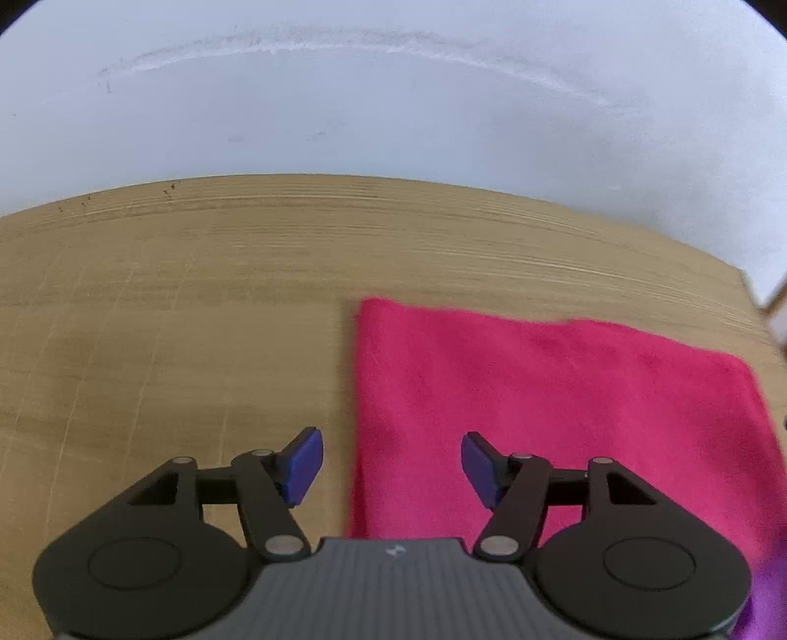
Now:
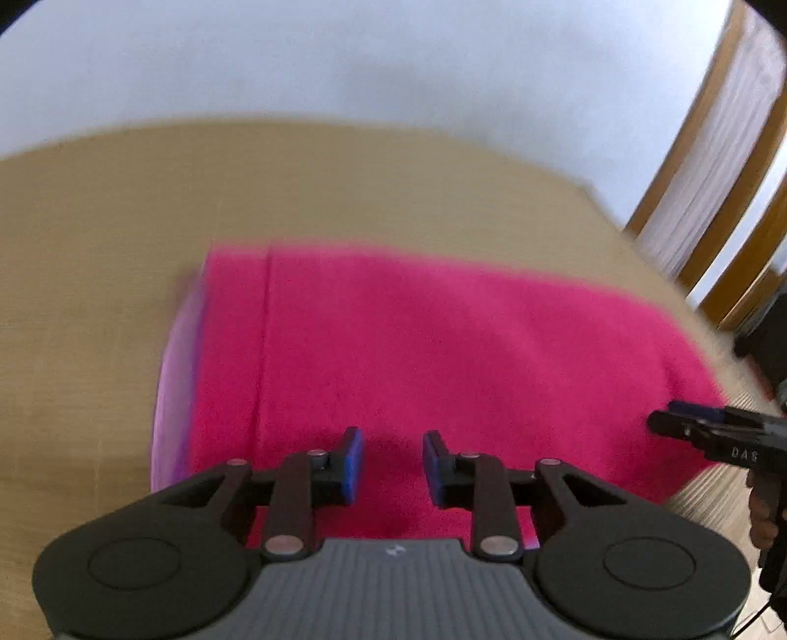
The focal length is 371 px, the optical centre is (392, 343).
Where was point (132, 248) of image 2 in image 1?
hidden
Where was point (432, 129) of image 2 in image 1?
[602, 204]
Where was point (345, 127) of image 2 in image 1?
[497, 200]
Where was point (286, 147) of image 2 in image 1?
[422, 258]
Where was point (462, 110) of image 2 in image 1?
[641, 183]
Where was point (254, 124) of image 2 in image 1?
[365, 188]
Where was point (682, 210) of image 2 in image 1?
out of view
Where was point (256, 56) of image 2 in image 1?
[365, 80]
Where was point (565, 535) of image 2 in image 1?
on the gripper
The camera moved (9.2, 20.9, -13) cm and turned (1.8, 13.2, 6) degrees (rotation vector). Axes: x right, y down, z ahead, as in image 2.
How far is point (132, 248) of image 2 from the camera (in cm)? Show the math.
In image 1: hidden, so can't triangulate
Depth by eye ~ 26.1 cm
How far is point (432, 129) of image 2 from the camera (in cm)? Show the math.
In image 1: (602, 204)
Lens distortion: too large to triangulate
Depth by eye ~ 63.2 cm
